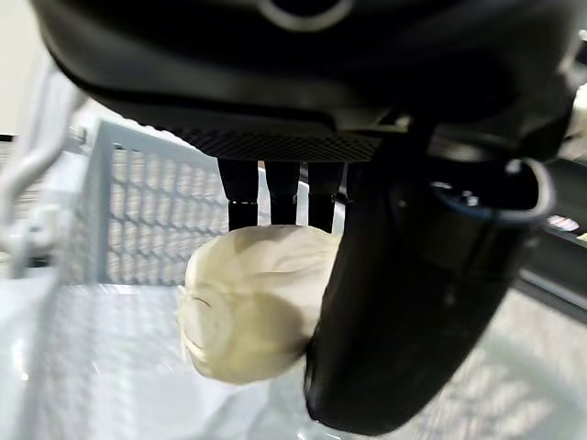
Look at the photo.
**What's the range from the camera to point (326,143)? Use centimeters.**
7.2 cm or so.

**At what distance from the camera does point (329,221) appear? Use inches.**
6.5 in, roughly.

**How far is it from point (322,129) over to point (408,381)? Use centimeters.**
Somewhere around 6.4 cm.

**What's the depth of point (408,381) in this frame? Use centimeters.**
Depth: 6.9 cm.

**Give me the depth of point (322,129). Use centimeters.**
6.1 cm, roughly.

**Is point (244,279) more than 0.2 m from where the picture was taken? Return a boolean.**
False

